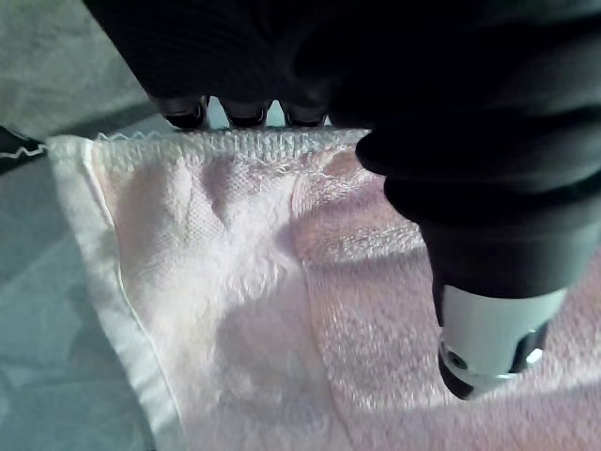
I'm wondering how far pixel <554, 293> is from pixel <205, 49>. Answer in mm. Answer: Around 93 millimetres.
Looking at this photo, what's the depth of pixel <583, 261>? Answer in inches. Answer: I'd estimate 2.2 inches.
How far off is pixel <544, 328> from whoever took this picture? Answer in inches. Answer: Approximately 2.6 inches.
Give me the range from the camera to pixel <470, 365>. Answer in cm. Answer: Pixel <470, 365> sits about 7.9 centimetres away.
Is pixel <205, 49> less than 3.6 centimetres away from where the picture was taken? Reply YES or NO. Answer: NO
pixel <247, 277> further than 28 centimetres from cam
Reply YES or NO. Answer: NO
